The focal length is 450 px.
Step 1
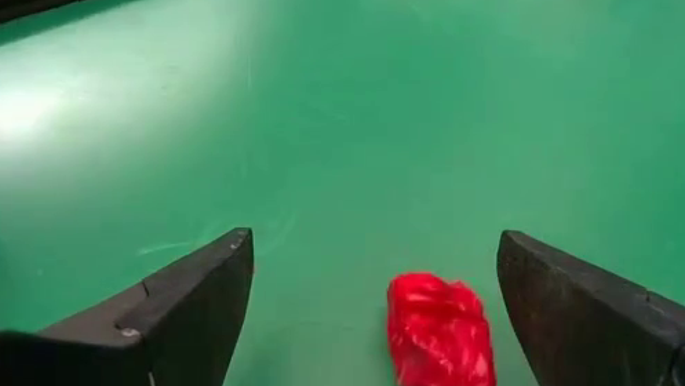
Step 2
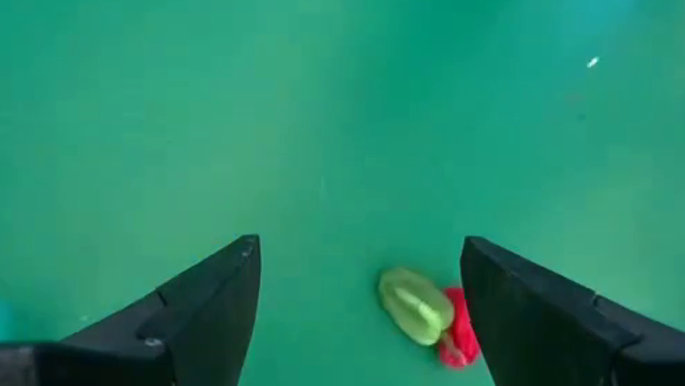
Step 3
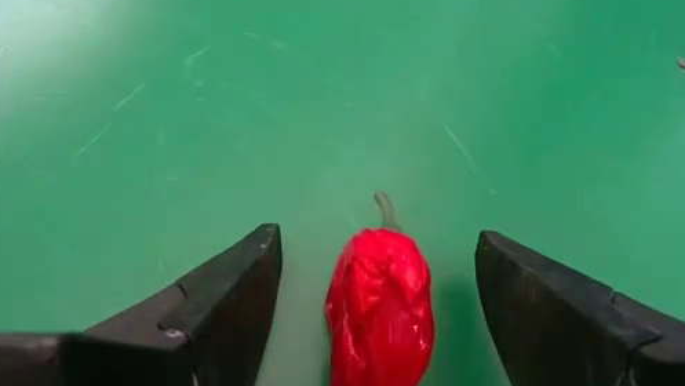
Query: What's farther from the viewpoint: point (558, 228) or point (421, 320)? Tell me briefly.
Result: Point (558, 228) is the farther one.
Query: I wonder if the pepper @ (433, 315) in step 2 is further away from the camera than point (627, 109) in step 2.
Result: no
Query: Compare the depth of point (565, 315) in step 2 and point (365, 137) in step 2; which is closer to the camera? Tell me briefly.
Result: Point (565, 315) in step 2 is nearer the lens.
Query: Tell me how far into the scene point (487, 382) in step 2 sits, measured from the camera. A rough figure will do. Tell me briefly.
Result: It's 24 centimetres away.
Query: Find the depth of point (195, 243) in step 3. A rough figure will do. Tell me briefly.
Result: Point (195, 243) in step 3 sits about 10 centimetres away.
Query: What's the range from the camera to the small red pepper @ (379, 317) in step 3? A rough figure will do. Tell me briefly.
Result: I'd estimate 9 centimetres.
